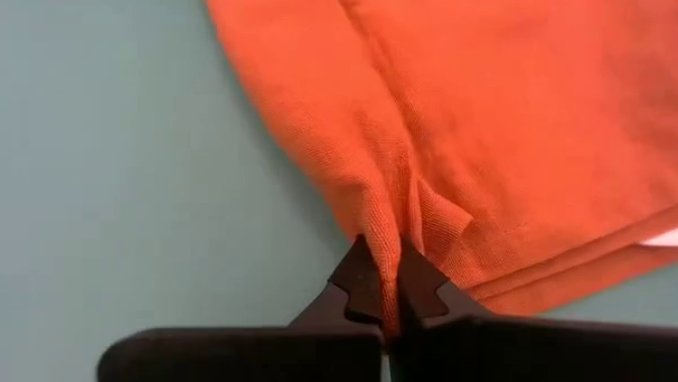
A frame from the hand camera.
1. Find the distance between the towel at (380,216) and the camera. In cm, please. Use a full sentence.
The z-distance from the camera to the towel at (380,216) is 10.3 cm.
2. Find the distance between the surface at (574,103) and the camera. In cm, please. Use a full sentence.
The z-distance from the camera to the surface at (574,103) is 13.6 cm.
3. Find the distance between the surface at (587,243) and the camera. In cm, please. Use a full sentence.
The z-distance from the camera to the surface at (587,243) is 12.5 cm.
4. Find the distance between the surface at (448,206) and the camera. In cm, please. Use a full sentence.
The z-distance from the camera to the surface at (448,206) is 11.6 cm.
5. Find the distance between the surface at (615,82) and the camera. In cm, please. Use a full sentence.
The z-distance from the camera to the surface at (615,82) is 13.7 cm.
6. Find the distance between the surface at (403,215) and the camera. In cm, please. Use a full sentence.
The z-distance from the camera to the surface at (403,215) is 11.4 cm.
